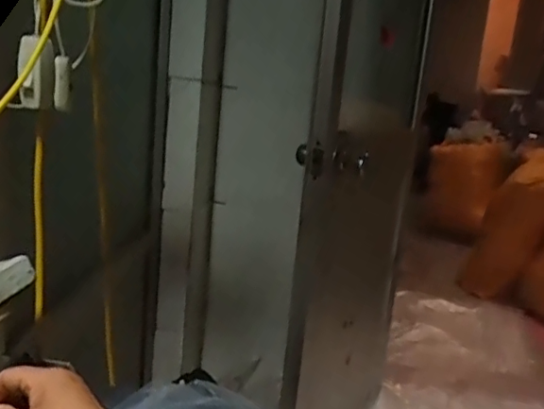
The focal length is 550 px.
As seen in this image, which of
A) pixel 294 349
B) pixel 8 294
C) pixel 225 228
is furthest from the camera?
pixel 225 228

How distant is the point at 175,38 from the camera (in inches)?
48.36

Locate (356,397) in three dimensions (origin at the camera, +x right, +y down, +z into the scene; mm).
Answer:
(230, 525, 1506)

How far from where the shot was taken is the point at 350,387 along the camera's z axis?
149.8cm

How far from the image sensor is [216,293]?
178.6cm

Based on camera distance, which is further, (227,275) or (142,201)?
(227,275)

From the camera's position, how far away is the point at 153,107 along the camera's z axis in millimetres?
1250

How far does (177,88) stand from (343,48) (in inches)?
17.01

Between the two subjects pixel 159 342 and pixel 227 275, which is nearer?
pixel 159 342

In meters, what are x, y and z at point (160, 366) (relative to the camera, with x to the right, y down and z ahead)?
(-0.280, 0.407, 1.382)

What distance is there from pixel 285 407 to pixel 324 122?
61.5cm

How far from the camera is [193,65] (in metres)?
1.256

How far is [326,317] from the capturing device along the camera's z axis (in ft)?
4.571

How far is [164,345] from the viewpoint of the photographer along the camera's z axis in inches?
55.37

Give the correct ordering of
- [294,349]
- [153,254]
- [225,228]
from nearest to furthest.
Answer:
[294,349] → [153,254] → [225,228]

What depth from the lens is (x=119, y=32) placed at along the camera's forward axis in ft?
3.732

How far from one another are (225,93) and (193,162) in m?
0.255

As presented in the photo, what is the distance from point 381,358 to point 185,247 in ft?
2.062

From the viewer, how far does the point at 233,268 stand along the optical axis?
1.765m

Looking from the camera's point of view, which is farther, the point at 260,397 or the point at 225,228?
the point at 225,228

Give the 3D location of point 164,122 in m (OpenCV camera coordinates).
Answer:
(-0.247, -0.189, 1.273)

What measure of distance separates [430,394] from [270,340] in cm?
54.5

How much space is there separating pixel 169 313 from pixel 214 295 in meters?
0.382
